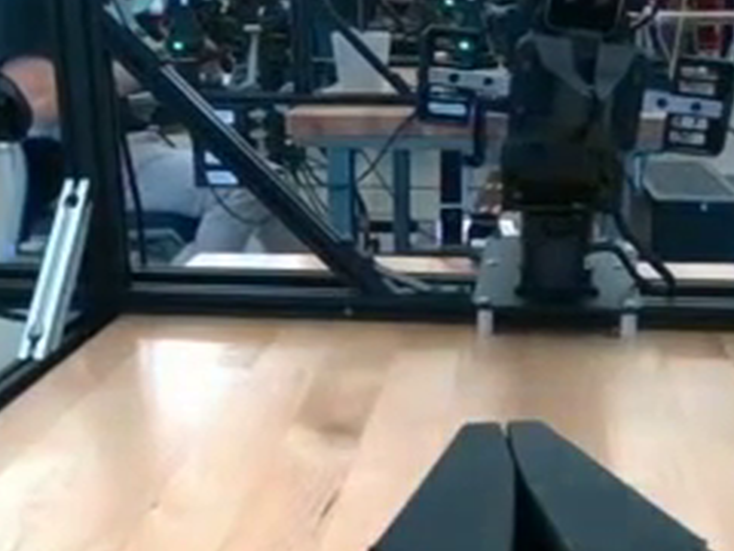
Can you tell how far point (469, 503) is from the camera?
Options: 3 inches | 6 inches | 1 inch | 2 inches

3 inches

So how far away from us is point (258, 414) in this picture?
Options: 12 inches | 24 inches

24 inches

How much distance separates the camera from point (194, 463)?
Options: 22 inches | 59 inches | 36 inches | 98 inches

22 inches

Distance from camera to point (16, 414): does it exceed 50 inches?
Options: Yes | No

No

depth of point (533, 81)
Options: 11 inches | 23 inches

23 inches

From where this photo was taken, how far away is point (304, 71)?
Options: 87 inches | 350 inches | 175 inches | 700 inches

87 inches

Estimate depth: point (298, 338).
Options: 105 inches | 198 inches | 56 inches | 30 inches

30 inches

